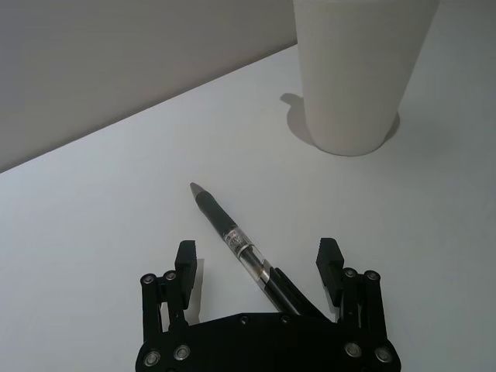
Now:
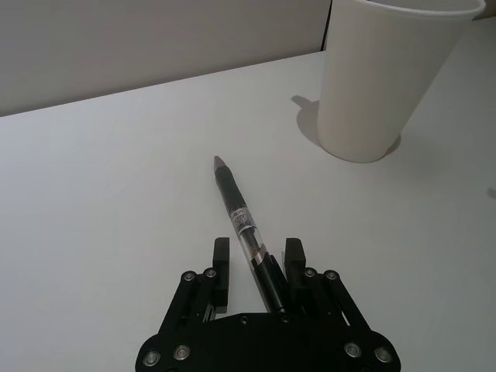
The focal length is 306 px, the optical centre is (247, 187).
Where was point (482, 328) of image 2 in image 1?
out of view
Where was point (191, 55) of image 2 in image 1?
[169, 74]
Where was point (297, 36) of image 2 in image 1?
[276, 30]
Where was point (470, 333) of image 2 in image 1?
out of view
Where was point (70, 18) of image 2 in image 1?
[39, 67]
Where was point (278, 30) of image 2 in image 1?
[254, 29]
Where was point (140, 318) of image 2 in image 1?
hidden
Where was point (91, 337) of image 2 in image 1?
out of view
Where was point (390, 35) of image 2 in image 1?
[357, 19]
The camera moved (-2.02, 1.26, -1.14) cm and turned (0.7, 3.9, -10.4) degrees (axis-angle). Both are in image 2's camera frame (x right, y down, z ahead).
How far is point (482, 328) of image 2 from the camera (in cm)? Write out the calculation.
Same point in image 1: out of view, so can't triangulate
Estimated depth ≈ 15.4 cm
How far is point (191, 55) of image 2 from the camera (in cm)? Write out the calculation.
Same point in image 1: (169, 74)
Lens distortion: small
Corrected for the turn = (169, 74) rotated by (-0.7, -3.9, 10.4) degrees = (169, 62)
Shift in x = 169 − 191 = -22 px
Pixels from centre = 169 − 247 = -78 px
Depth = (focal length × move right − pixels from centre × move ahead) ÷ shift = (306 × (-2.02) − (-78) × (-1.14)) ÷ (-22) = (-618.12 − 88.92) ÷ (-22) = -707.04 ÷ (-22) = 32.1 cm
